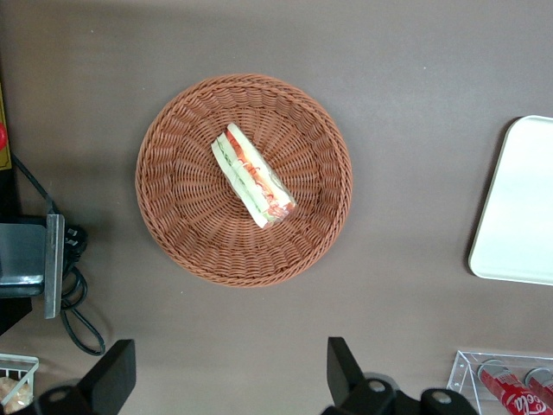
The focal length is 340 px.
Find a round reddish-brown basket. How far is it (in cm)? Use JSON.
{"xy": [191, 199], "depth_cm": 50.1}
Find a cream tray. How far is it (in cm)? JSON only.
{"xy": [518, 207], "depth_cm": 54.1}
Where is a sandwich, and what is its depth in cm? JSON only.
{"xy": [253, 175], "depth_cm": 41.5}
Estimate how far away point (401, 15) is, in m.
0.46
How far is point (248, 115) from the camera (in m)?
0.47
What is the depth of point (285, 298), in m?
0.56
